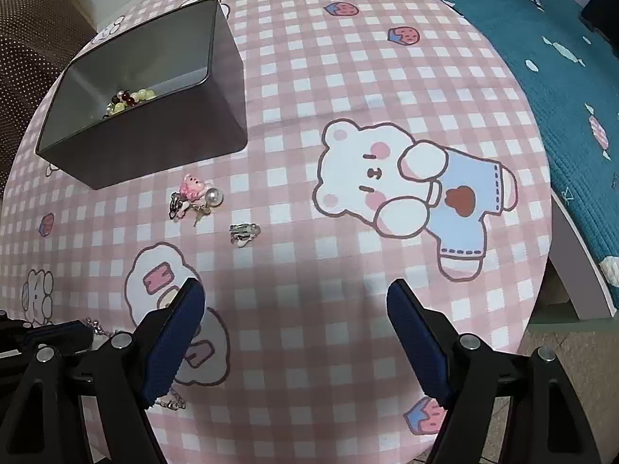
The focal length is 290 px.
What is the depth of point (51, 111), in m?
0.15
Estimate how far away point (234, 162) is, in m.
0.19
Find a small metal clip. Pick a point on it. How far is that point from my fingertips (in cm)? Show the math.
Where the fingertips would meet: pixel (297, 287), depth ≈ 12.9 cm
Small metal clip: pixel (243, 232), depth ≈ 17.1 cm
Ahead = object depth − fingertip depth = 17.1 − 12.9 = 4.2 cm
Right of the fingertips ≈ -3.1 cm
Down from the fingertips ≈ -2.1 cm
Straight-line distance = √(ahead² + right² + down²) = √(4.2² + (-3.1)² + (-2.1)²) = 5.6 cm
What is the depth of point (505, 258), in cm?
14.2
